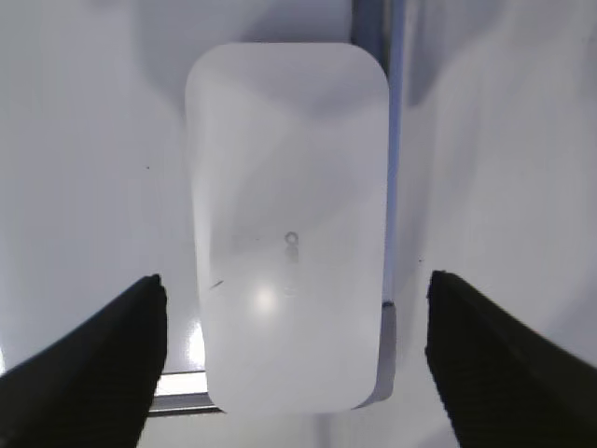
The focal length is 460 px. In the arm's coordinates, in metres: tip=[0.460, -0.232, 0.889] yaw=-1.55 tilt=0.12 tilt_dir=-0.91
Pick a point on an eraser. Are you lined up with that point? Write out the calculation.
Eraser: pixel (287, 225)
Spot straight below the gripper: (286, 258)
Gap right in the image: about 0.001 m
Gap up in the image: about 0.011 m
Image right, in the arm's axes = (cos(yaw), sin(yaw)) = (cos(-1.55), sin(-1.55)) = (0.021, -1.000)
Image up, in the arm's axes = (-sin(yaw), cos(yaw)) = (1.000, 0.021)
Move = gap right * image right + gap up * image up = 0.001 * (0.021, -1.000) + 0.011 * (1.000, 0.021) = (0.011, -0.001) m
New position = tip + move = (0.460, -0.232) + (0.011, -0.001) = (0.471, -0.233) m
Length of the move = sqrt(0.011^2 + (-0.001)^2) = 0.011 m
Lined up (within 0.02 m)? 0.011 < 0.02, so yes
